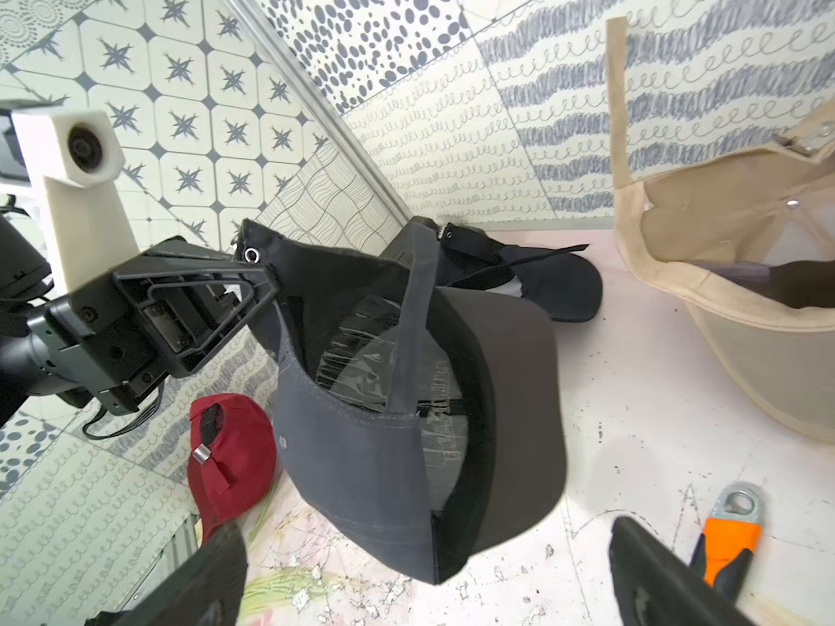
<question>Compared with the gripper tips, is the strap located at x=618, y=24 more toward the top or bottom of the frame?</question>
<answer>Top</answer>
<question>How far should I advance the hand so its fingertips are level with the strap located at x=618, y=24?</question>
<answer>About 342 millimeters</answer>
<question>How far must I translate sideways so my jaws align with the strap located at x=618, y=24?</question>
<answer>Right 169 millimeters</answer>
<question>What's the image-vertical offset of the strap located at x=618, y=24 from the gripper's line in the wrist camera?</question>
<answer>Up 163 millimeters</answer>
